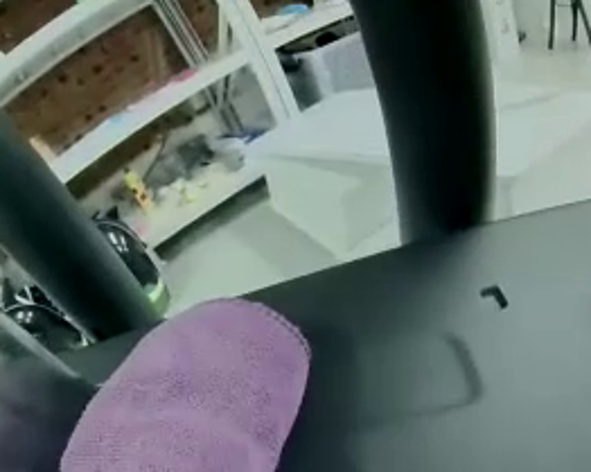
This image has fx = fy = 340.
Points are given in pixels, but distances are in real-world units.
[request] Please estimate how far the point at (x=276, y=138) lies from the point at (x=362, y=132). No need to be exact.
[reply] Approx. 16 inches
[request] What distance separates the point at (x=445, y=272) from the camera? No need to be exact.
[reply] Approx. 6 inches
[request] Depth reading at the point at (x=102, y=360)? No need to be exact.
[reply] Approx. 6 inches
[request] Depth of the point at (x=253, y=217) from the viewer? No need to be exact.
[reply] Approx. 63 inches
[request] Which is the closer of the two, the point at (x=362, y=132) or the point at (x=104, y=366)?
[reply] The point at (x=104, y=366)
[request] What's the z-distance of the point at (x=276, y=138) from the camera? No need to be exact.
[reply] Approx. 53 inches
